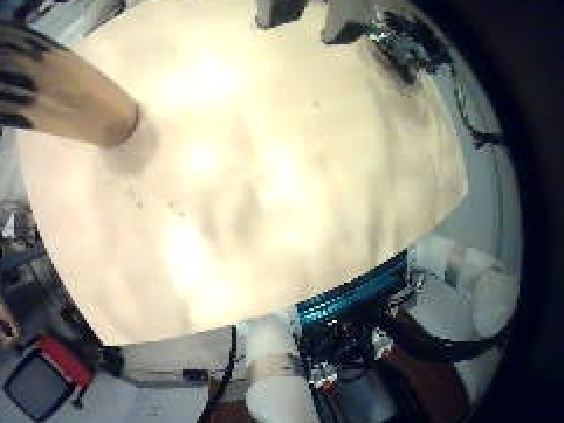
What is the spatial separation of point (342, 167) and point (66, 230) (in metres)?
0.541

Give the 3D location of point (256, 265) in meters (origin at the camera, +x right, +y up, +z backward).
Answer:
(-0.039, -0.088, -0.284)

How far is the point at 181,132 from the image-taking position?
23.1 centimetres

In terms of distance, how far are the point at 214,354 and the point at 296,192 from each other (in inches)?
56.25

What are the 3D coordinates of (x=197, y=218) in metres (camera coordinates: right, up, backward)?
(-0.127, -0.008, -0.249)

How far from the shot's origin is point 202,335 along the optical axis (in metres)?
0.980

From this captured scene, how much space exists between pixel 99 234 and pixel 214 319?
10.96 inches

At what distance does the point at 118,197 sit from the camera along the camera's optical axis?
0.203 meters

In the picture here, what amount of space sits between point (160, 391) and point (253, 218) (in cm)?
186.8

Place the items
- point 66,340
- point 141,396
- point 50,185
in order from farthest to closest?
1. point 141,396
2. point 66,340
3. point 50,185

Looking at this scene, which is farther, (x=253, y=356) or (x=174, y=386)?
(x=174, y=386)

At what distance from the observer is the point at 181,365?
95.7 centimetres

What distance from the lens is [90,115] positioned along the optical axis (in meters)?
0.105

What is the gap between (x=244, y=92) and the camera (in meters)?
0.255

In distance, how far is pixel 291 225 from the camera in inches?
11.56

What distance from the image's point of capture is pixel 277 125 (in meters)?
0.274

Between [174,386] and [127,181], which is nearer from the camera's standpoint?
[127,181]

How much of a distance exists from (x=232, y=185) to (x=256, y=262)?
0.131 m

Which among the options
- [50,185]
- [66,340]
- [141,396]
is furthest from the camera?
[141,396]

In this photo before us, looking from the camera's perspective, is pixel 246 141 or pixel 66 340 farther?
pixel 66 340

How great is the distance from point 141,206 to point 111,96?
0.572 feet

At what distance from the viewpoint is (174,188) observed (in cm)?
23.4

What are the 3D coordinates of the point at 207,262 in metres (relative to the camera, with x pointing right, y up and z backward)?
(-0.117, -0.084, -0.259)
